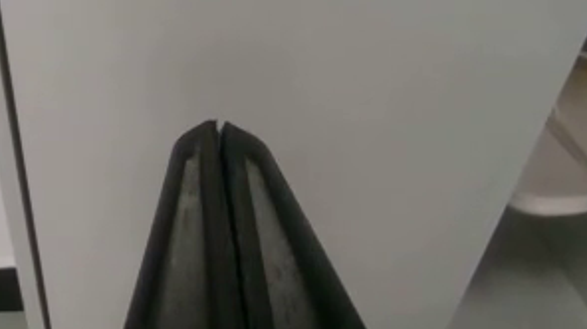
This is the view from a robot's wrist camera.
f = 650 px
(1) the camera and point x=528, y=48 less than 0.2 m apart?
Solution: Nope
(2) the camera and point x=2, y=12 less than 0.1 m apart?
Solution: Nope
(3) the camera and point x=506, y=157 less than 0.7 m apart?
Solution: Yep
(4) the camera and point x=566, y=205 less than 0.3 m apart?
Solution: Nope
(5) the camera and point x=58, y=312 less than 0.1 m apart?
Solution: Nope
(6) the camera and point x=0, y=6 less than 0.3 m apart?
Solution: Yep
